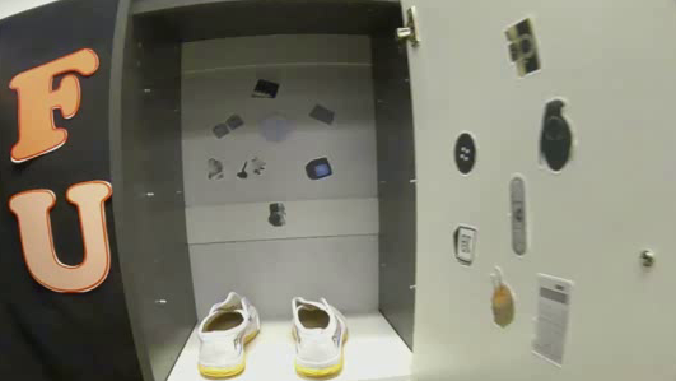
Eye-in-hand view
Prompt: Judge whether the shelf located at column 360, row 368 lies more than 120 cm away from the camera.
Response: Nope

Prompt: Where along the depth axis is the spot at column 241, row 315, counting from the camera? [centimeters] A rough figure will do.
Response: Approximately 57 cm

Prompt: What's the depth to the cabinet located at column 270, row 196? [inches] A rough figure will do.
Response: Approximately 29 in

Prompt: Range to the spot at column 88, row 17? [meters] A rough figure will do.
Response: Approximately 0.81 m

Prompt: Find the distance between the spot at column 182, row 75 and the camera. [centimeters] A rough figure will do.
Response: Approximately 73 cm

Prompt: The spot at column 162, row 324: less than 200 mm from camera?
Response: Nope

